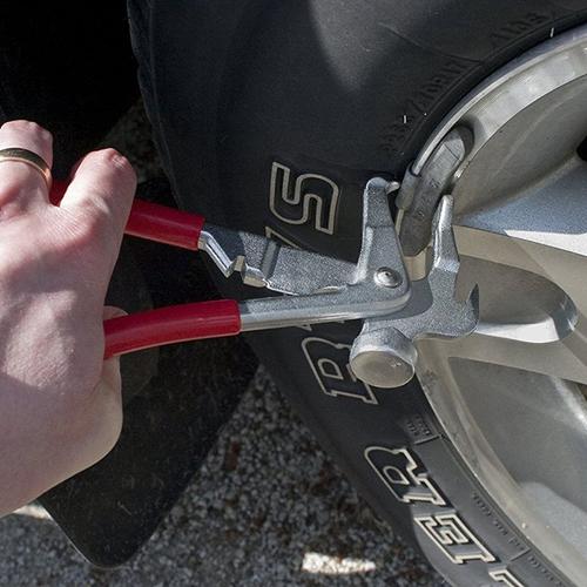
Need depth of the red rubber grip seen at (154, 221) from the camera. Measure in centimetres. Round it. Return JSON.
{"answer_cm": 75}
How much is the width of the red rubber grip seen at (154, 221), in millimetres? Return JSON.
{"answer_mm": 17}
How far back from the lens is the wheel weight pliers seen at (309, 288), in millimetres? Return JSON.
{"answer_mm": 745}
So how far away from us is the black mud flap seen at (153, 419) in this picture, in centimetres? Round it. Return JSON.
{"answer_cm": 102}
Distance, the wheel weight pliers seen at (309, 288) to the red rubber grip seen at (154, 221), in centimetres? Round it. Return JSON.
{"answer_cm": 8}
